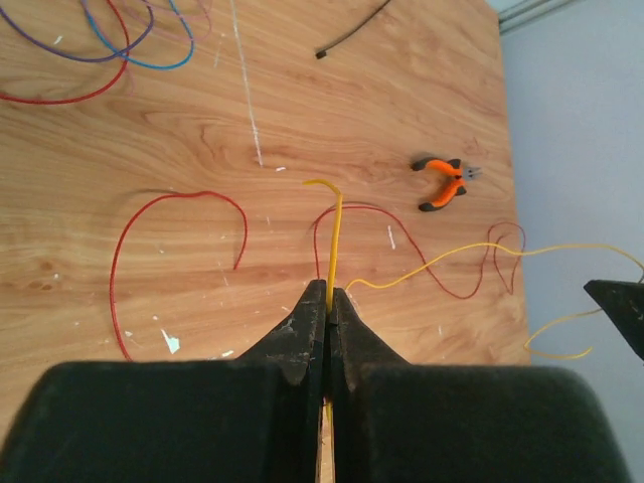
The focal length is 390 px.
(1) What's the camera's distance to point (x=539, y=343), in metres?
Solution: 0.74
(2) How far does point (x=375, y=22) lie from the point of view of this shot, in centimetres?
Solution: 44
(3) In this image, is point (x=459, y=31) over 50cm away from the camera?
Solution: Yes.
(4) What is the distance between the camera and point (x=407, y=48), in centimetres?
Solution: 48
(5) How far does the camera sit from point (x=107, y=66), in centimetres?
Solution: 24
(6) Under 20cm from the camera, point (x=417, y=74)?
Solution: No.
